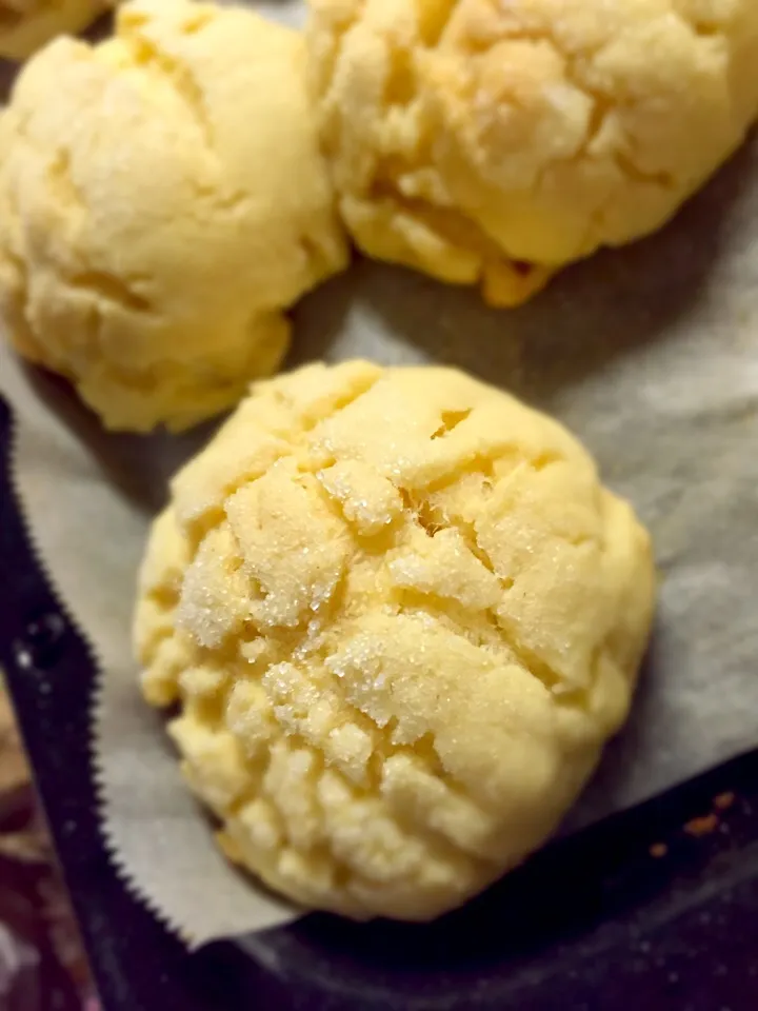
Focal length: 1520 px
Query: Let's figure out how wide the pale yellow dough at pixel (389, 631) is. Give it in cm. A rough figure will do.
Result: 10 cm
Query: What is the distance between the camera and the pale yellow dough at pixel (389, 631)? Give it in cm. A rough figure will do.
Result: 26 cm
